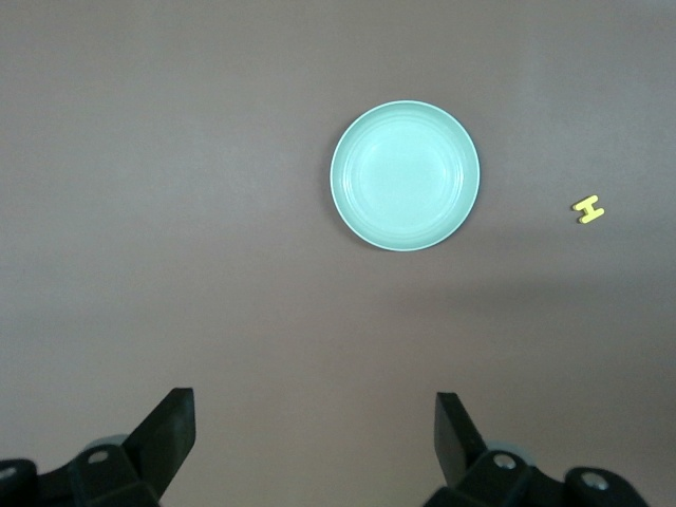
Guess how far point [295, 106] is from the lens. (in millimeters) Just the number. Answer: 570
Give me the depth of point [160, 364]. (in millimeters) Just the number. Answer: 630
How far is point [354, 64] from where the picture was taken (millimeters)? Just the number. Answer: 560
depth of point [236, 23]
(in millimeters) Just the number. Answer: 559
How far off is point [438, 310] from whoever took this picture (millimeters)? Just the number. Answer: 600
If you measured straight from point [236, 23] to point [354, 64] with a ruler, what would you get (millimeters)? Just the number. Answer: 173
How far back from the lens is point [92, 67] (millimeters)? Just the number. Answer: 575
